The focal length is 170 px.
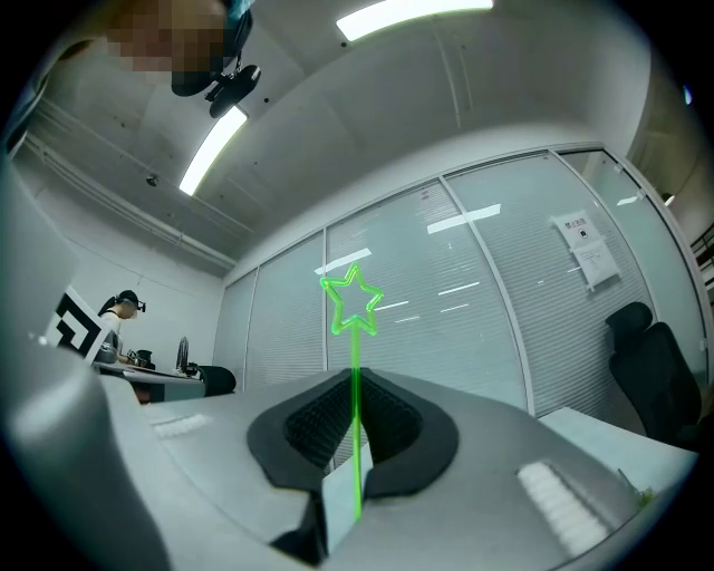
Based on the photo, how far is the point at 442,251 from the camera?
0.948m

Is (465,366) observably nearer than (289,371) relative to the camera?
Yes

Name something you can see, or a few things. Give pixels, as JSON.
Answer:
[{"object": "star stick", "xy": [355, 336]}]

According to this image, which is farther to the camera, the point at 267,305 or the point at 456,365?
the point at 267,305

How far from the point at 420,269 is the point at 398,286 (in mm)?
164

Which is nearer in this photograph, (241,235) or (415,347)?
(415,347)

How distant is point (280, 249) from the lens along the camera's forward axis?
1.838m

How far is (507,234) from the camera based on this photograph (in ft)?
2.550

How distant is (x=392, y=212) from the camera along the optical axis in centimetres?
125.4

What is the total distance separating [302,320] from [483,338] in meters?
1.227

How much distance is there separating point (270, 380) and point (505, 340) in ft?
5.586

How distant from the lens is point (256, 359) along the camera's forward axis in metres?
1.450

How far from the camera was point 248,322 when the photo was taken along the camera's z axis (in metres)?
1.723

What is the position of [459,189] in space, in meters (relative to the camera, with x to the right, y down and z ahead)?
(0.744, -0.696, 1.033)

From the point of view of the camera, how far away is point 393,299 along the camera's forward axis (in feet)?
3.280

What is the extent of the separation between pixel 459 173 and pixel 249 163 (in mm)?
2624

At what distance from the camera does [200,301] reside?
2.136 meters

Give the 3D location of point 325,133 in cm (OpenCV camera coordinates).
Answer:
(-40.9, -191.2, 170.1)
